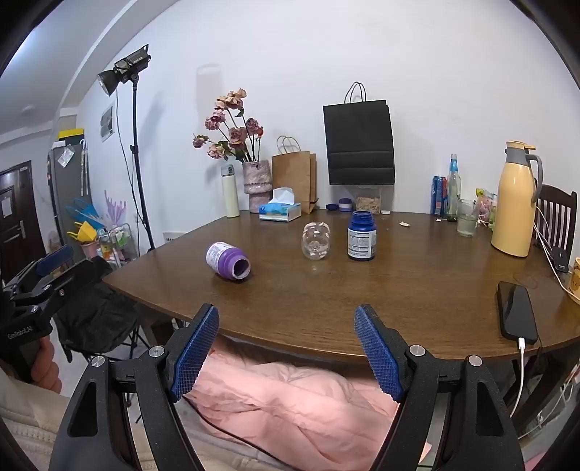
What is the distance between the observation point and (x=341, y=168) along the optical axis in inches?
31.68

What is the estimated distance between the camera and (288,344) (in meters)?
0.262

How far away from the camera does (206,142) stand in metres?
1.108

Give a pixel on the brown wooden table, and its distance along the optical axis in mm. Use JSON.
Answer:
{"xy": [398, 290], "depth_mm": 343}

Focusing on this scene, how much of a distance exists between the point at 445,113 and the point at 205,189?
1.306 meters

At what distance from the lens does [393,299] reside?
32.3 cm

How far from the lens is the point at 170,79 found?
1.027m

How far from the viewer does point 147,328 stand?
53.9 cm

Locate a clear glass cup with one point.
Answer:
[316,240]

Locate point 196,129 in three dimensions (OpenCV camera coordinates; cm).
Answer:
(-53.1, -67.8, 110.3)

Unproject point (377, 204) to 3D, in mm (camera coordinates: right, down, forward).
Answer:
(357, -162, 826)

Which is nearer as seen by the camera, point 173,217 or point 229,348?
point 229,348

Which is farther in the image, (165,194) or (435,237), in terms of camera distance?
(165,194)

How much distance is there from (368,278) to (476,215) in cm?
48.9

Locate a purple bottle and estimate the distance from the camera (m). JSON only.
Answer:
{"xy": [228, 261], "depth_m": 0.397}

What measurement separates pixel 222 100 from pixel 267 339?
36.04 inches

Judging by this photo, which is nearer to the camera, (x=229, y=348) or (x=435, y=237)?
(x=229, y=348)

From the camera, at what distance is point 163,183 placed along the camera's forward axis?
1348mm

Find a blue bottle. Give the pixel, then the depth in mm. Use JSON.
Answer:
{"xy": [361, 236], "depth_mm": 444}

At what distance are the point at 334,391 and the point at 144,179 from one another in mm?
1796

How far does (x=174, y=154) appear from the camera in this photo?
48.23 inches

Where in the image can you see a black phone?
(516,313)
